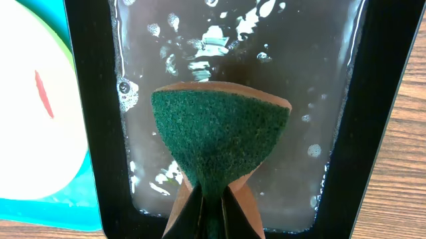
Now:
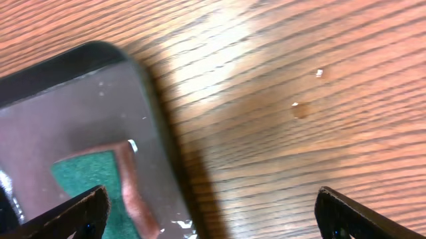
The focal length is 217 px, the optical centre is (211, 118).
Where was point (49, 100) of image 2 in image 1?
out of view
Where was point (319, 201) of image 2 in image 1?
on the gripper
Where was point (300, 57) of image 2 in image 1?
out of view
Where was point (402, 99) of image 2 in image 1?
out of view
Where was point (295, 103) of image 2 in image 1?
out of view
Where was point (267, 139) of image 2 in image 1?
out of view
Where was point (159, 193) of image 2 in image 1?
[303, 81]
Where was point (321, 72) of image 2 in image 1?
out of view
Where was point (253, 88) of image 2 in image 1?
out of view
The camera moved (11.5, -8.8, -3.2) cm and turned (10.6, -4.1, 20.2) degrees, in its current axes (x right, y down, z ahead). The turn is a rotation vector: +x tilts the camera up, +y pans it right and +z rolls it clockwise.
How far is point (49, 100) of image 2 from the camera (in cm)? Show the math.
In image 1: out of view, so can't triangulate
Estimated depth ≈ 18.2 cm
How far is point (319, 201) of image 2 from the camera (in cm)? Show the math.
In image 1: it moves with the camera, so can't triangulate
Estimated depth ≈ 9.2 cm
